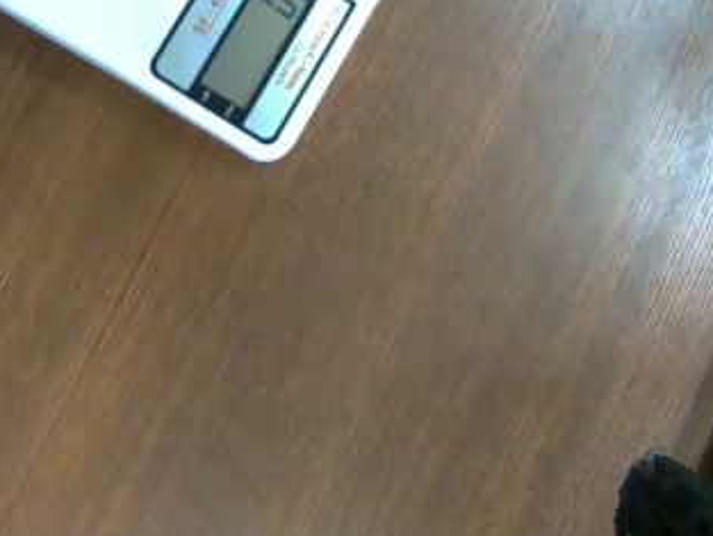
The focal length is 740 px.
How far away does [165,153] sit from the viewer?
11.43 inches

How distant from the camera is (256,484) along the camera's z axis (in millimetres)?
296

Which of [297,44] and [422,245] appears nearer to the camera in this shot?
[297,44]

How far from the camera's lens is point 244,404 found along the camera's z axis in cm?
29.5

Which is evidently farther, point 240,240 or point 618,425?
point 618,425

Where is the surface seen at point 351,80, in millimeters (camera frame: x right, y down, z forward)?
(-2, -78, 304)

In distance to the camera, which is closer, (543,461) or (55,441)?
(55,441)

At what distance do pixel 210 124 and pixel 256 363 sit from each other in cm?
9.6

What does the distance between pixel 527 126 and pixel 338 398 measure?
5.44 inches

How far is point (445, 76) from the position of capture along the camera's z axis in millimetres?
312

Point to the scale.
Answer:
(265, 21)

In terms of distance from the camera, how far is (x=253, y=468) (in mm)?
295

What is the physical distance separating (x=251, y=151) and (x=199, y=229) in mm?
39

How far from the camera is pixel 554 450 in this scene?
0.32 metres

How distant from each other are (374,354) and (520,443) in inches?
2.80

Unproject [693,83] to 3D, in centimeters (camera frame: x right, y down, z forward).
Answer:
(14.6, -8.1, 33.2)

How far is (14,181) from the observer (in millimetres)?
279

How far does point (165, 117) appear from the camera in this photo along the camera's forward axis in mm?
290
